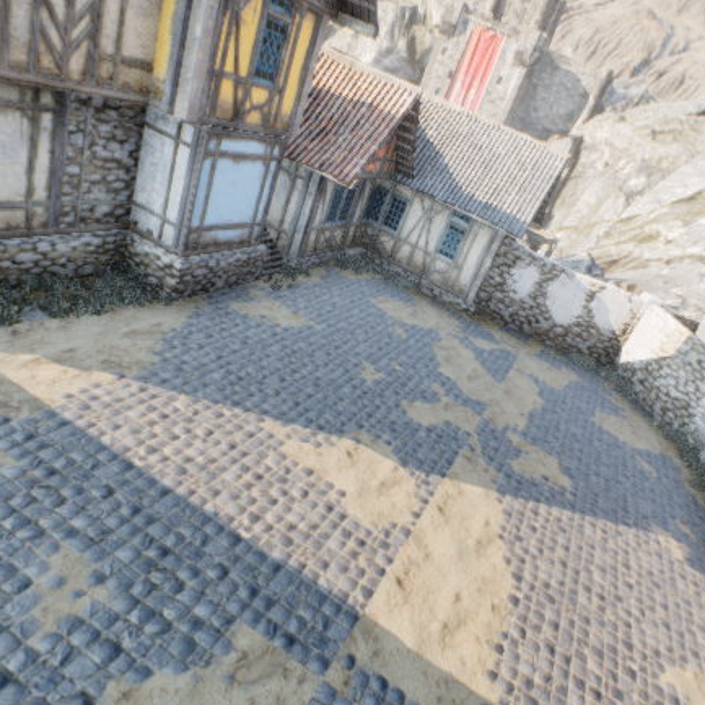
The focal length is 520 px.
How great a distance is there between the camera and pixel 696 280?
22317mm

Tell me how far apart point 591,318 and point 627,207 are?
2168 centimetres

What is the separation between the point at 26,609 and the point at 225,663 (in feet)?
7.15

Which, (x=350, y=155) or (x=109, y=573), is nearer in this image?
(x=109, y=573)

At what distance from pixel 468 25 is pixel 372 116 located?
39369 mm

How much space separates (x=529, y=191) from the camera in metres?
18.1

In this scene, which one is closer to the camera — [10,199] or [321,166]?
[10,199]

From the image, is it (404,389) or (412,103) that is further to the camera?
(412,103)

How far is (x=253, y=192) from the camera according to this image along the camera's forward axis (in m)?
13.9

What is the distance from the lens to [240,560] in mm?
7271

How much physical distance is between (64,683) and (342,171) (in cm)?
1315

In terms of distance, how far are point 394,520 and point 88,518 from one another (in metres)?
4.49

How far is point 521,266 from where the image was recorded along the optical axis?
61.5 ft

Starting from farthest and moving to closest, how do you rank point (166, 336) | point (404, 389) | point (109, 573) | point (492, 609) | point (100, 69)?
1. point (404, 389)
2. point (166, 336)
3. point (100, 69)
4. point (492, 609)
5. point (109, 573)

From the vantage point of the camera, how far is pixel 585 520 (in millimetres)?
10492

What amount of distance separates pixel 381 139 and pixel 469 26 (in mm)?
39953

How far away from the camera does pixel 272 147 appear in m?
13.6

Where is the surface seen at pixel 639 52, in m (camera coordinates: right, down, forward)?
(42.08, -43.73, 72.32)

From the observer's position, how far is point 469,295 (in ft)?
63.9

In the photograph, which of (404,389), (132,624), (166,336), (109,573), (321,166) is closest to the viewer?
(132,624)

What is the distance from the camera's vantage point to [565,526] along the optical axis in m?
10.1

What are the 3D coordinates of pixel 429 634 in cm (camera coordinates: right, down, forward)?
(110, 392, 708)

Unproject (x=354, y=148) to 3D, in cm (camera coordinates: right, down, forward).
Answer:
(15, -597, 1553)
